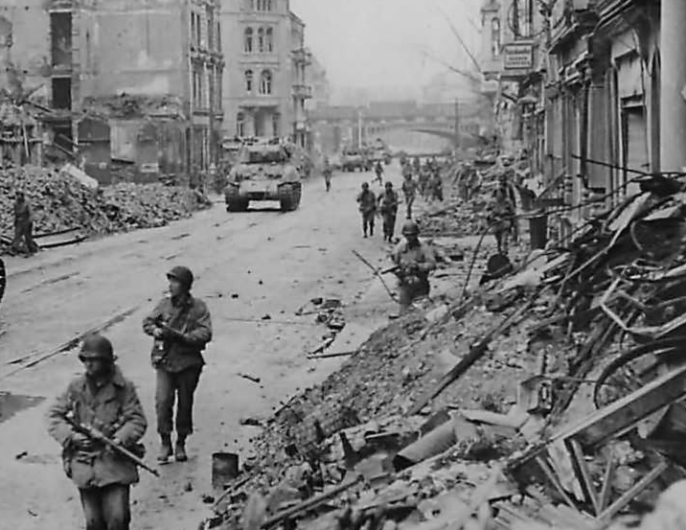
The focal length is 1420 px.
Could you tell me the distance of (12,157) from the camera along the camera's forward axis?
40.8 m

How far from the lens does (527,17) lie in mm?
38116

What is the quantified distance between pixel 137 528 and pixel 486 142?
5658 centimetres

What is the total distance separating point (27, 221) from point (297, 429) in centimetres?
2008

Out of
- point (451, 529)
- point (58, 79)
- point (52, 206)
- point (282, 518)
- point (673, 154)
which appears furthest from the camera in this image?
point (58, 79)

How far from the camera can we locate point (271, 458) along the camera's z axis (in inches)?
391

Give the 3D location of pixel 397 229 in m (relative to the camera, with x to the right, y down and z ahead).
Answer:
(1.39, -0.91, 36.64)

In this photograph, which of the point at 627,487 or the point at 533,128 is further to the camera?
the point at 533,128

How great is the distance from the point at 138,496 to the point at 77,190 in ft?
97.6

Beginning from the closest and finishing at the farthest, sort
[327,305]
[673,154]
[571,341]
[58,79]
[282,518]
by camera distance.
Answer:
1. [282,518]
2. [571,341]
3. [673,154]
4. [327,305]
5. [58,79]

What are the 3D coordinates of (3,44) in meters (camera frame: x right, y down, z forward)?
(-13.42, -8.71, 55.29)

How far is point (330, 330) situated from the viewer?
17955 millimetres

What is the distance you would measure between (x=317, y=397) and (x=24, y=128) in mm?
31351

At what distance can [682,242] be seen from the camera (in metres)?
7.86

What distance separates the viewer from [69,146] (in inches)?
2165

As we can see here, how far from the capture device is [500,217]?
417 inches

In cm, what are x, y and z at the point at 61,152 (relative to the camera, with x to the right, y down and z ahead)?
(-977, -389, 4886)

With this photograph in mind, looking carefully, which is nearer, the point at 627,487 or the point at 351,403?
the point at 627,487

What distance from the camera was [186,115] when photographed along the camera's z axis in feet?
198

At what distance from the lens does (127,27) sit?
190 ft

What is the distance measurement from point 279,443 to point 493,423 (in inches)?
172

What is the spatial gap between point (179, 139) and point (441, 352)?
48.7 meters

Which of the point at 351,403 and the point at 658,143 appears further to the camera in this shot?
the point at 658,143
